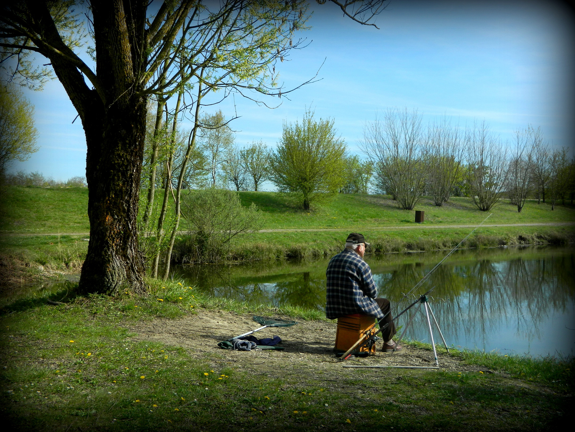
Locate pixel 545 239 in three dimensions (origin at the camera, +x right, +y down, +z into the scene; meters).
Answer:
(17.67, 1.60, 28.84)

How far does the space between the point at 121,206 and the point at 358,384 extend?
183 inches

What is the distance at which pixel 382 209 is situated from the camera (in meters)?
39.2

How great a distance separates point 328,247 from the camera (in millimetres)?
23156

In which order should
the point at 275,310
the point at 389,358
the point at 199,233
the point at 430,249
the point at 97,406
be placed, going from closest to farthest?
the point at 97,406 < the point at 389,358 < the point at 275,310 < the point at 199,233 < the point at 430,249

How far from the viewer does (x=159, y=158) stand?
8.95 meters

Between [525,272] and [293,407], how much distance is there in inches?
713

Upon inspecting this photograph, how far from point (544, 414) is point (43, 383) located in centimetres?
429

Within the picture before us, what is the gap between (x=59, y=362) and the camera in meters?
4.27

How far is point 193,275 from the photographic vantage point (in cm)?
1691

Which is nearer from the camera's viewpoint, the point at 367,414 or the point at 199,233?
the point at 367,414

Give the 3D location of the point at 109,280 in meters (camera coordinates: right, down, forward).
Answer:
(-2.85, 1.03, 6.75)

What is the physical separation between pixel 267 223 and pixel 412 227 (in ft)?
34.6

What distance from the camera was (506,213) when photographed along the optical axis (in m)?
40.1

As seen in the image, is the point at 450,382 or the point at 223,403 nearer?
the point at 223,403

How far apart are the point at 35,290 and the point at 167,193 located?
5.27 m

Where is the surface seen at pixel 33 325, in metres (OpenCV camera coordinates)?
(-3.30, 1.42, 5.47)

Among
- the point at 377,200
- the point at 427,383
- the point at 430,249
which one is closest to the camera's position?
the point at 427,383

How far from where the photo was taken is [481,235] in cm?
2805

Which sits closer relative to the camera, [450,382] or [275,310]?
[450,382]

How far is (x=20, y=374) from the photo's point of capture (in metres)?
3.79

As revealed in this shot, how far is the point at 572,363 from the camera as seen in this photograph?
5.58m

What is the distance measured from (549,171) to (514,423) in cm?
853
